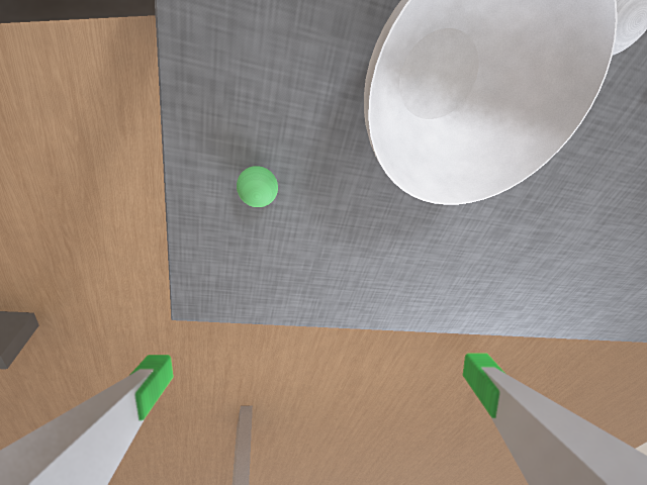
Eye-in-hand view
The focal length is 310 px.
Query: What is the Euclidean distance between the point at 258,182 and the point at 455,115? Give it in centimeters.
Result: 20 cm.
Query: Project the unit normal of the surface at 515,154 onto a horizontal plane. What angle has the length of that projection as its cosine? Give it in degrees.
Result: 17 deg.
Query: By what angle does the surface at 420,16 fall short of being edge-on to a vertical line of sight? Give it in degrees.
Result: 47 deg.
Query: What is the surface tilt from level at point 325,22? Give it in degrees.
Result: 0 deg.
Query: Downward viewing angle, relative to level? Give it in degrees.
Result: 53 deg.
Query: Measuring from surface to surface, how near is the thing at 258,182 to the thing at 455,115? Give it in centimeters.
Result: 10 cm.
